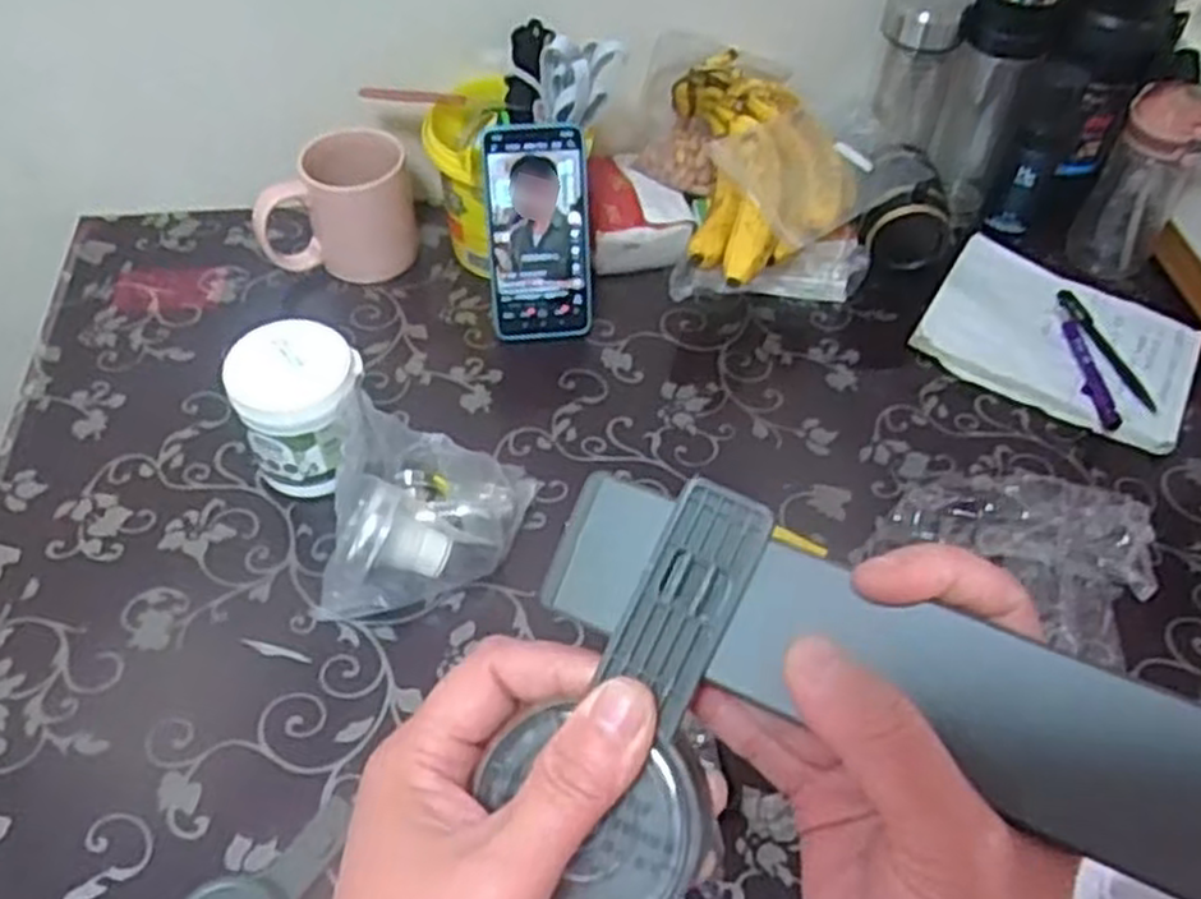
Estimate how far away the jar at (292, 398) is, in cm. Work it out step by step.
Edges: (293, 318), (293, 498)
Real size across the view ≈ 12.7 cm
Apparent size = 498 - 318 = 180 px
Focal length ≈ 990 px
Distance = focal length × real size / apparent size = 990 × 12.7 / 180 = 69.8 cm
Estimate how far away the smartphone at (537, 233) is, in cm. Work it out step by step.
Edges: (531, 124), (545, 340)
Real size across the view ≈ 17.4 cm
Apparent size = √((545 - 531)² + (340 - 124)²) = 216 px
Distance = focal length × real size / apparent size = 990 × 17.4 / 216 = 79.8 cm
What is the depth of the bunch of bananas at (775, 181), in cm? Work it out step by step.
Edges: (736, 51), (736, 286)
Real size across the view ≈ 19.4 cm
Apparent size = 286 - 51 = 235 px
Distance = focal length × real size / apparent size = 990 × 19.4 / 235 = 81.7 cm
